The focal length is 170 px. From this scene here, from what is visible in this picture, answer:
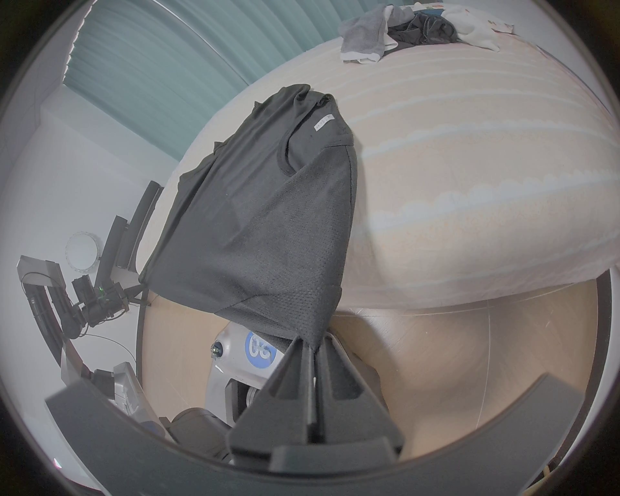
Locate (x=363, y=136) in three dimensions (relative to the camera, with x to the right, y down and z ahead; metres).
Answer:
(0.059, -0.125, 0.161)

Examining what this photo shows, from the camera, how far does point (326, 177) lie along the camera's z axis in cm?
14.5

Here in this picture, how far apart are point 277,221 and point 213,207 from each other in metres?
0.18

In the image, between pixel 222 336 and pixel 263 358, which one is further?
pixel 222 336

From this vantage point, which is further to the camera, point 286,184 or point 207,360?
point 207,360

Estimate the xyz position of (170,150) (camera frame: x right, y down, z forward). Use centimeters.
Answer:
(-199.7, -138.4, 173.9)

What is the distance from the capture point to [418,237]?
0.11 metres

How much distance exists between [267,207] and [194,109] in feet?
7.31

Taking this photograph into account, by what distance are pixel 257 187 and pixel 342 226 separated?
0.15m

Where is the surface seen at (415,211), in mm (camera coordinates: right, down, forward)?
(78, -28, 111)

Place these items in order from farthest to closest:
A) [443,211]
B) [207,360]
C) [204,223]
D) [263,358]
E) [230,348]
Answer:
[207,360], [230,348], [263,358], [204,223], [443,211]

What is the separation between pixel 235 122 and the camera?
475 mm

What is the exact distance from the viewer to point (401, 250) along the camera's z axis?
11.5cm

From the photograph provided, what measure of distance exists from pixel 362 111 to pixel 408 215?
0.17 metres

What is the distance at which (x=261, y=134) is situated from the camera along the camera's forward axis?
0.28 m

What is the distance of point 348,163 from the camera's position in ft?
0.47

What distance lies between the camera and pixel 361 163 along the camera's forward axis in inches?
5.77

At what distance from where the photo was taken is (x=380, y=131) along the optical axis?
0.496 feet

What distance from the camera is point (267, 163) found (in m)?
0.22

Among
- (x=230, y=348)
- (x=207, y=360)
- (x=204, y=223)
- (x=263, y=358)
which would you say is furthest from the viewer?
(x=207, y=360)

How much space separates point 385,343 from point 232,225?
52.7 cm

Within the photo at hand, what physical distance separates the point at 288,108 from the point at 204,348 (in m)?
1.18

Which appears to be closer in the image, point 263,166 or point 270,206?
point 270,206
